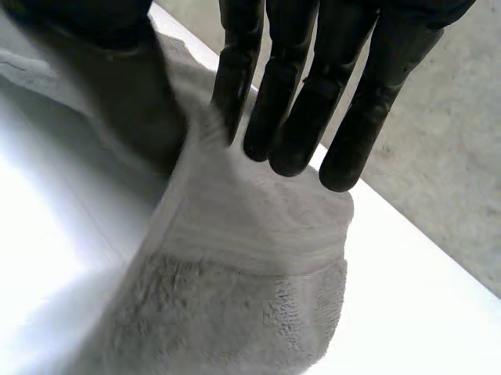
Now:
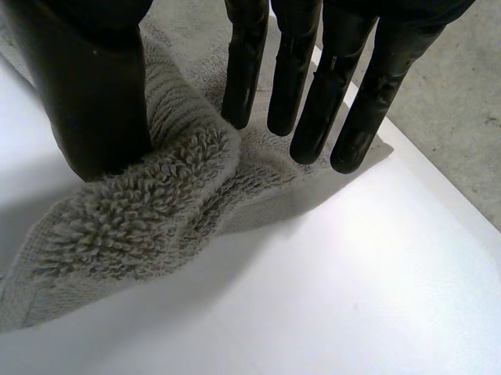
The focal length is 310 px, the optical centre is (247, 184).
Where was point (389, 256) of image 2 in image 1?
[409, 363]
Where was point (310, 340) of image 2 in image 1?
out of view
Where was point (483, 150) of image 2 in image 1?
[490, 239]
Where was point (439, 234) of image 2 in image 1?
[458, 332]
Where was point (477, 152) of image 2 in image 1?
[485, 241]
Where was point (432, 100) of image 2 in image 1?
[435, 194]
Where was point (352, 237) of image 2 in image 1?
[373, 347]
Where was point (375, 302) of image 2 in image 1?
out of view
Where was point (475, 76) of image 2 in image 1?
[470, 175]
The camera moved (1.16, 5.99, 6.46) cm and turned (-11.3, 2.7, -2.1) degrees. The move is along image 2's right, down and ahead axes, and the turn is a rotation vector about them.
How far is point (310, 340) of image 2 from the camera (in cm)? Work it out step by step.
In image 1: out of view, so can't triangulate
Depth by eye ≈ 21.3 cm
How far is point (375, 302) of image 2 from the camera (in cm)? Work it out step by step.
In image 1: out of view, so can't triangulate
Depth by eye ≈ 26.7 cm
